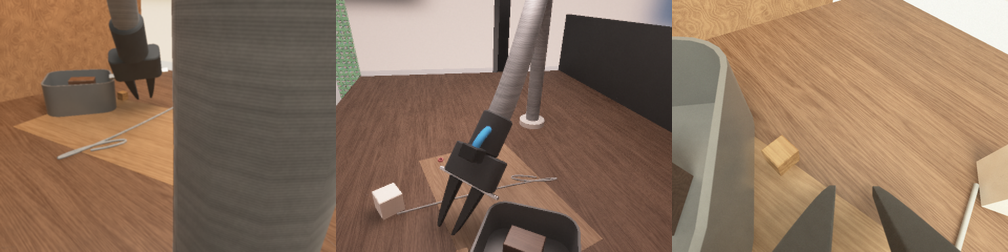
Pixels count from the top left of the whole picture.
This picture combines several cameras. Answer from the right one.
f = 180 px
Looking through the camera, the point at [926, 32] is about thirty-two centimetres away.
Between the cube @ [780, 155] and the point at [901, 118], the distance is thirteen centimetres.
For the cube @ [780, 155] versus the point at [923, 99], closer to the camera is the cube @ [780, 155].
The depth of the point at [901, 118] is twenty-one centimetres.
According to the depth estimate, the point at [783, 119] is nineteen centimetres from the camera.
